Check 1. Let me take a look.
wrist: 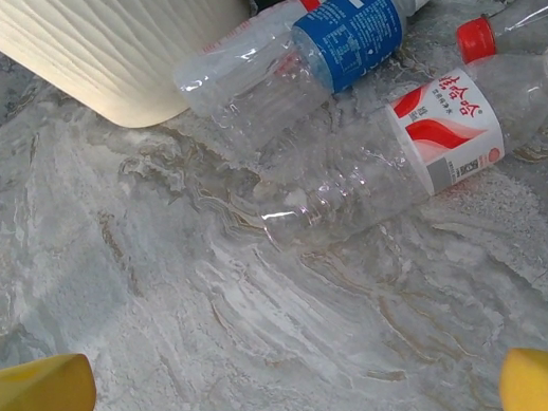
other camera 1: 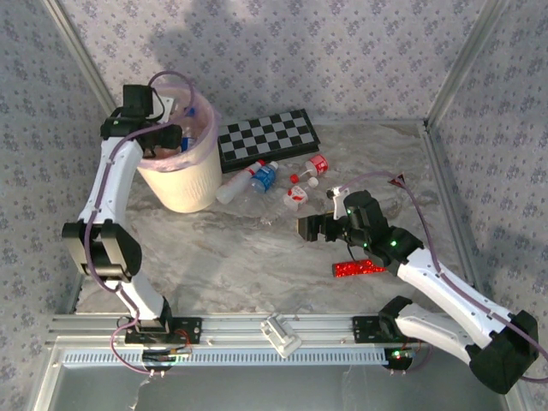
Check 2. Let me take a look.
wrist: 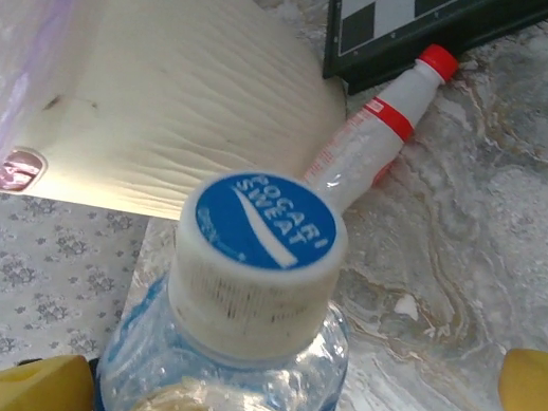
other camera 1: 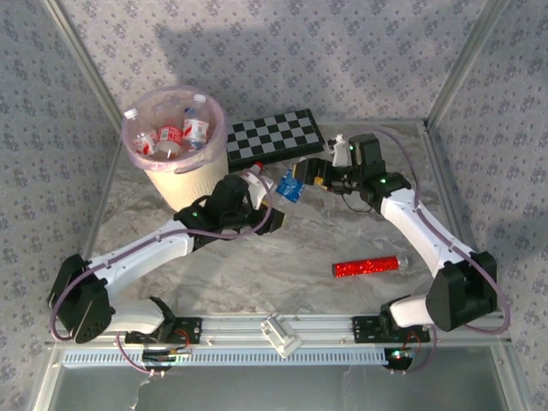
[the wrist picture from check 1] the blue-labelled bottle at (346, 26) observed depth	0.31 m
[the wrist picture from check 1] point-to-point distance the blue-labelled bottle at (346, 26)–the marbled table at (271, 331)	0.23 m
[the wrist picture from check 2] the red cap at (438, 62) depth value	0.33 m
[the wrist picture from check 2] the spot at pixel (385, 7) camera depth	0.36 m
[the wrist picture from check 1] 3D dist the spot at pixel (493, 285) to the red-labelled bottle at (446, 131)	0.10 m
